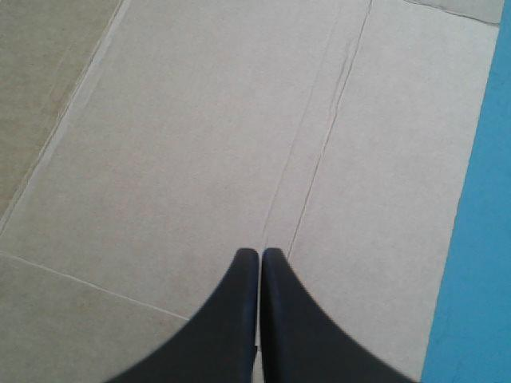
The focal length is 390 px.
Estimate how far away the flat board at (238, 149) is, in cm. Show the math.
Real size ≈ 28.3 cm
Edges: (68, 110), (458, 200)
Size in pixels = √((458 − 68)² + (200 − 110)²) = 400 px
Depth = focal length × real size ÷ size in pixels = 390 × 28.3 ÷ 400 = 27.6 cm
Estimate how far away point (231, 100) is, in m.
0.292
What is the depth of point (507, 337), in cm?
24.9
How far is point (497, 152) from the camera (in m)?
0.281
